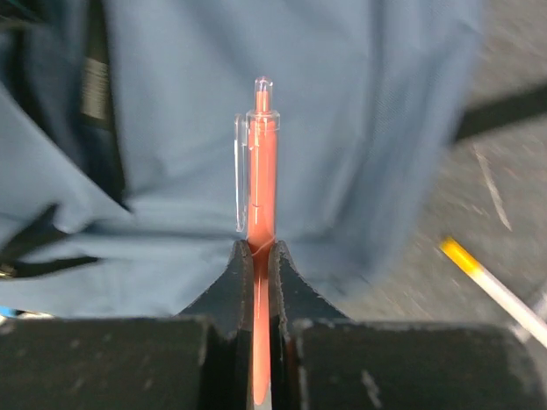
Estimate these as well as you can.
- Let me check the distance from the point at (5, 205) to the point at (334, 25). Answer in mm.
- About 226mm.
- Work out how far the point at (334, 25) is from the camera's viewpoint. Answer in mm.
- About 208mm.
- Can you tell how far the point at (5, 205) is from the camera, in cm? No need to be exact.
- About 23cm.
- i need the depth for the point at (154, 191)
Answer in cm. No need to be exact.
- About 24cm.
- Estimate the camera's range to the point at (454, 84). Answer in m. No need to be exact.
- About 0.20m.
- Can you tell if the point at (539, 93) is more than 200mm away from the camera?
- Yes.
